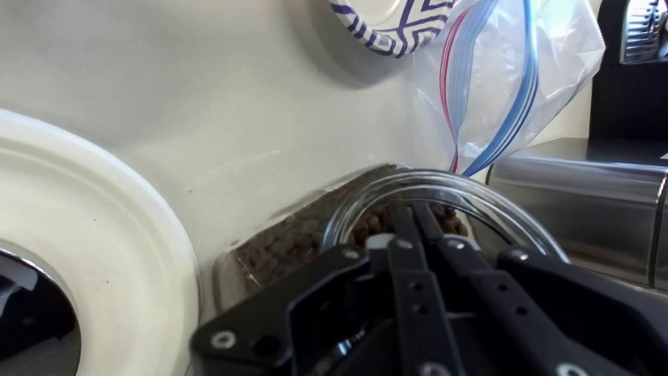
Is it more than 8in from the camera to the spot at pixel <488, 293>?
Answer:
No
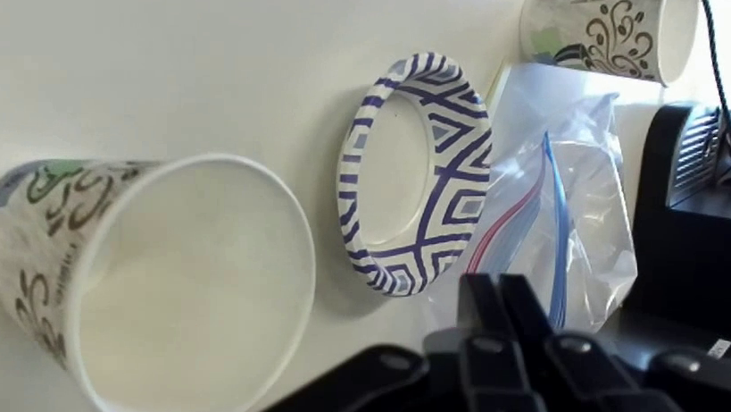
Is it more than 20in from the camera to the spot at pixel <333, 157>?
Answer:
No
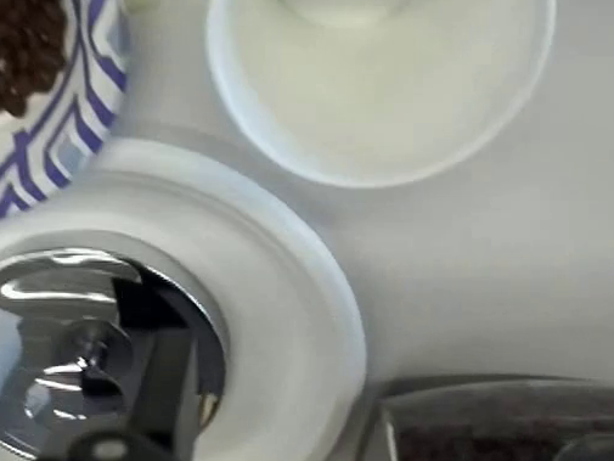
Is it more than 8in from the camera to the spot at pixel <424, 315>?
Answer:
Yes
